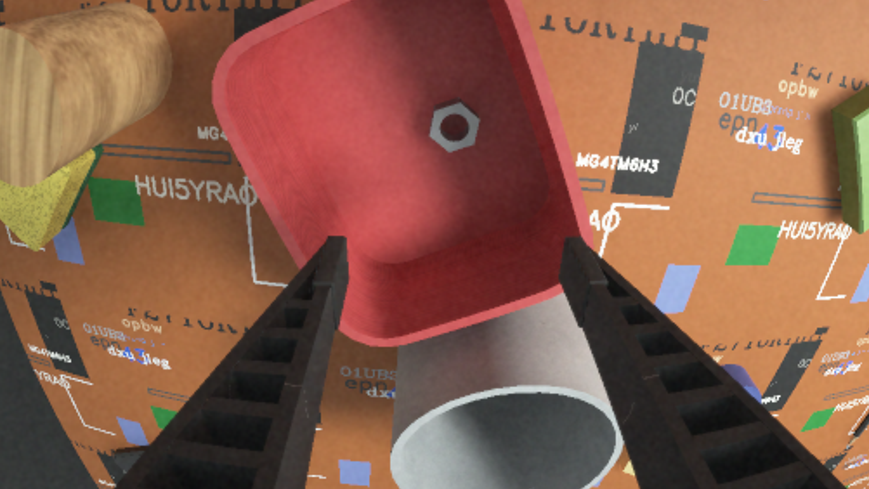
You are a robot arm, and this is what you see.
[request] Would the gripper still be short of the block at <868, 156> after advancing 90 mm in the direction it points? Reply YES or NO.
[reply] NO
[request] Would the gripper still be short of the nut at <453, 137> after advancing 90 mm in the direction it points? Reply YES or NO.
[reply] NO
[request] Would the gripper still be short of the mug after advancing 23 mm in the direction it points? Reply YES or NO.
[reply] YES
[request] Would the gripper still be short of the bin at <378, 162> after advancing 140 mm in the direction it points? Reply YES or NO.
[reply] NO
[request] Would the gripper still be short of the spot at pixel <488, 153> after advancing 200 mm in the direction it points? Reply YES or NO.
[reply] NO
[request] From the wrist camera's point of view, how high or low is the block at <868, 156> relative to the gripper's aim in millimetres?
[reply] Around 12 mm up, I think.
